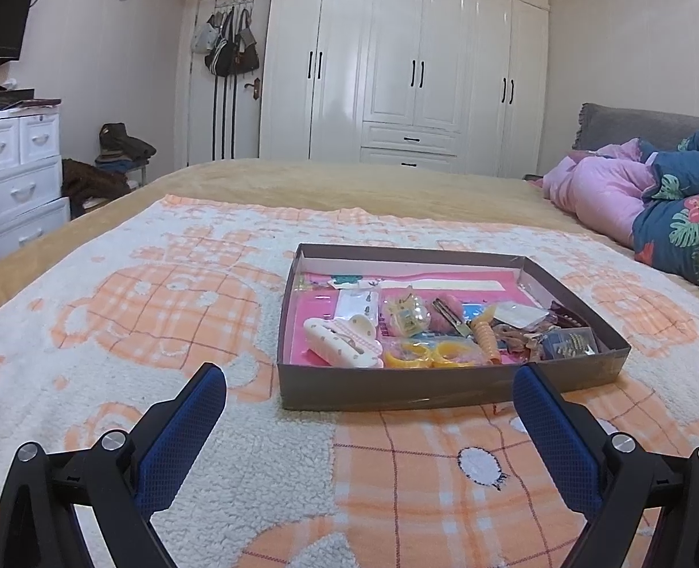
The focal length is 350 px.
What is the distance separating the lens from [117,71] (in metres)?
1.728

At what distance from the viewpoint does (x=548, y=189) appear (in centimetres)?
132.4

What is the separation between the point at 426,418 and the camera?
222 millimetres

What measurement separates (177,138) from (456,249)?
3.306m

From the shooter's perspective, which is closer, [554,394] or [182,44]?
[554,394]

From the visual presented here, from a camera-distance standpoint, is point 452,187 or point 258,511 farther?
point 452,187

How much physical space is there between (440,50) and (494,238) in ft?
8.067

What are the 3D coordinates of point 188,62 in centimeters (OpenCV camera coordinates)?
(-156.7, -207.4, 262.2)

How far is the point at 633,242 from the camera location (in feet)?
2.101

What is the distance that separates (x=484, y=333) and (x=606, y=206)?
30.88 inches

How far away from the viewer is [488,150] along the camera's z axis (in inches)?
103.16

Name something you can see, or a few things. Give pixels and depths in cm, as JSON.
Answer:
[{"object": "white clip", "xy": [342, 344], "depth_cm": 25.3}, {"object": "white wardrobe", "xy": [414, 77], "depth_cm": 237.9}, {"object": "shallow brown box", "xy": [425, 394], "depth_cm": 22.4}]

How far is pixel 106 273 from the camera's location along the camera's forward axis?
0.363 meters

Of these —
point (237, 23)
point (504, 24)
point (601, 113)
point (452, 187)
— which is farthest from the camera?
point (237, 23)

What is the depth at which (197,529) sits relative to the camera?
0.131 meters

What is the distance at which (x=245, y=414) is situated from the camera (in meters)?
0.214

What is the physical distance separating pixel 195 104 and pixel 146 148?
3.869 ft

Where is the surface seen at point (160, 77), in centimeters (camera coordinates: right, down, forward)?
(-167.5, -176.8, 237.2)
